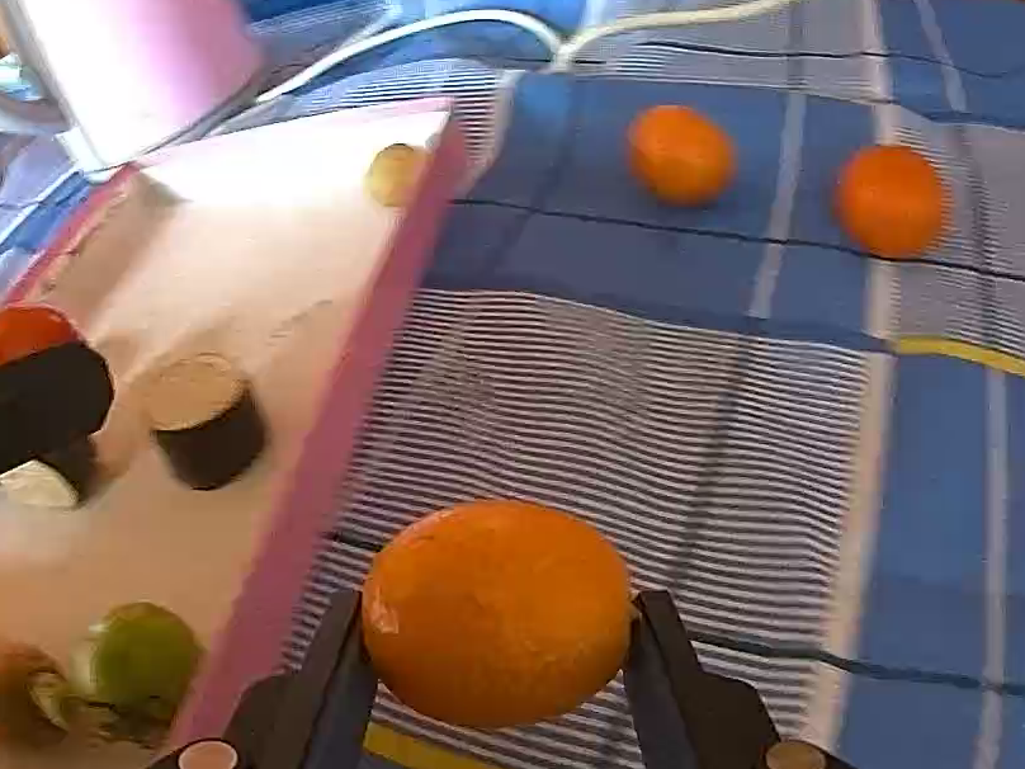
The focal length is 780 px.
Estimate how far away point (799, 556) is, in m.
0.175
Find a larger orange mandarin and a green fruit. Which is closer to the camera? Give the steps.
Larger orange mandarin: at (497, 613), depth ≈ 9.9 cm
Green fruit: at (137, 659), depth ≈ 15.9 cm
Comparison: 9.9 < 15.9
Answer: larger orange mandarin
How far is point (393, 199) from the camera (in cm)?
31.2
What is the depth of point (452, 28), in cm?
45.6
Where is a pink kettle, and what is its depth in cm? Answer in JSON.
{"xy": [123, 28], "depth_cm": 37.5}
